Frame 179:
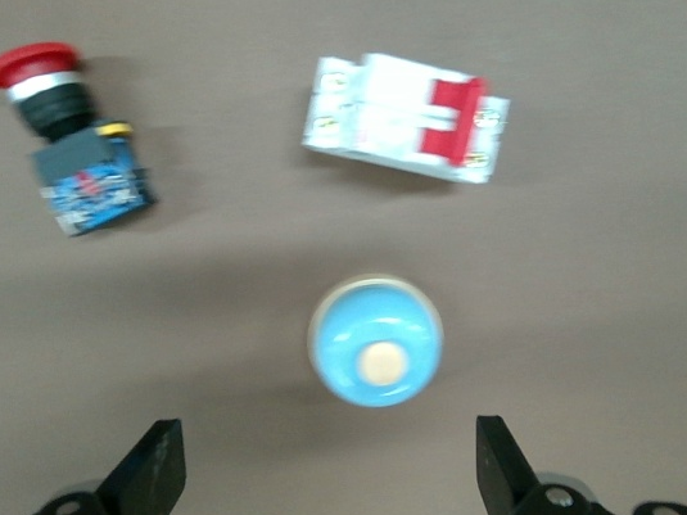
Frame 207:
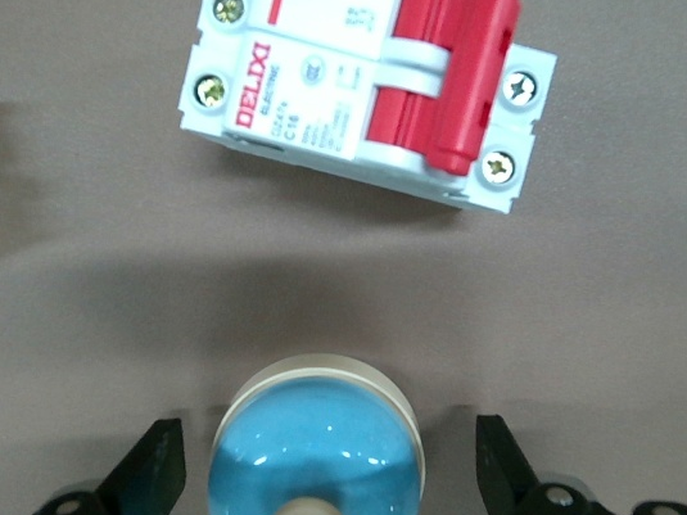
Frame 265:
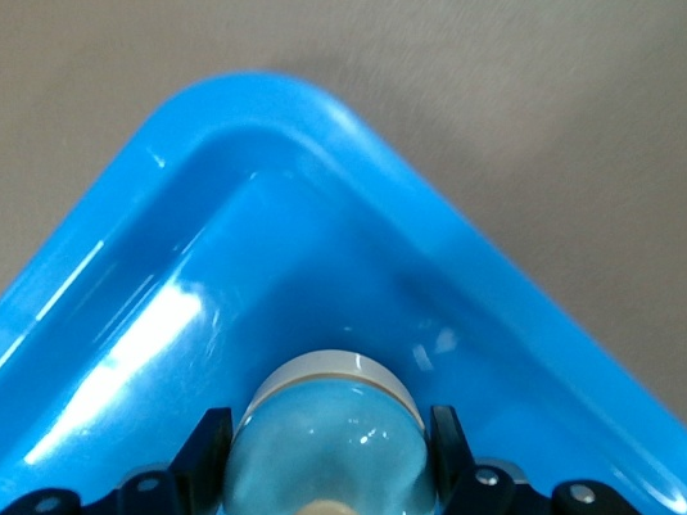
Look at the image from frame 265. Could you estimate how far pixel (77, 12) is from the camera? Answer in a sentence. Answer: As far as I can tell, pixel (77, 12) is 14.8 centimeters from the camera.
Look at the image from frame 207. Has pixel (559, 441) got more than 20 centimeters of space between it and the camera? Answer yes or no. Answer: No
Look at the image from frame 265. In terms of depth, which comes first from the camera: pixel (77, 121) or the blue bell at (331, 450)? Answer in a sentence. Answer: Between the blue bell at (331, 450) and pixel (77, 121), the nearer to the camera turns out to be the blue bell at (331, 450).
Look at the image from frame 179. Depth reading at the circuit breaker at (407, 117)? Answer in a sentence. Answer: The camera sees the circuit breaker at (407, 117) at a depth of 17.6 centimeters.
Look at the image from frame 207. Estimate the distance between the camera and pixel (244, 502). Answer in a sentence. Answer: Along the camera's viewing axis, pixel (244, 502) is 12.7 centimeters out.
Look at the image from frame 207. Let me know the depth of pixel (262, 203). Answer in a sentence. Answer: Pixel (262, 203) is at a depth of 14.9 centimeters.
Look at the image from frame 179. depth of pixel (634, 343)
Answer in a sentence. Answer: The picture puts pixel (634, 343) at a depth of 26.1 centimeters.
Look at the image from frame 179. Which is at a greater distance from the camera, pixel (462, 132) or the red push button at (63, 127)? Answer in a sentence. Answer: Checking pixel (462, 132) against the red push button at (63, 127), the farther from the camera turns out to be the red push button at (63, 127).
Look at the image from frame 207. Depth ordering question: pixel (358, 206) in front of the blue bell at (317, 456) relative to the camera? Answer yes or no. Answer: No
